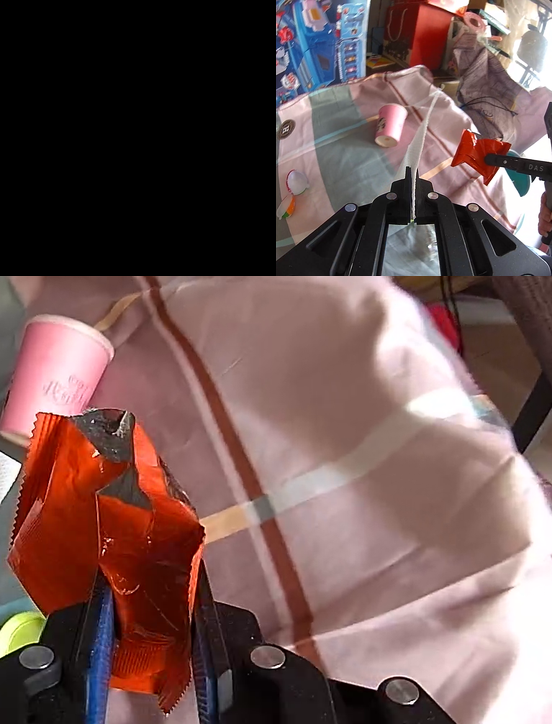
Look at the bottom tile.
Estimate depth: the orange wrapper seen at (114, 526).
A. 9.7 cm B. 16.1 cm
A

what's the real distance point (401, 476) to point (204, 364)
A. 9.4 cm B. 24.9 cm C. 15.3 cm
C

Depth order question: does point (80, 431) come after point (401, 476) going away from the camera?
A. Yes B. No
B

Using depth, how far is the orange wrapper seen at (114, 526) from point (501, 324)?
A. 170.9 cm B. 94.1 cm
B

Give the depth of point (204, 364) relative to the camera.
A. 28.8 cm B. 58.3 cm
A

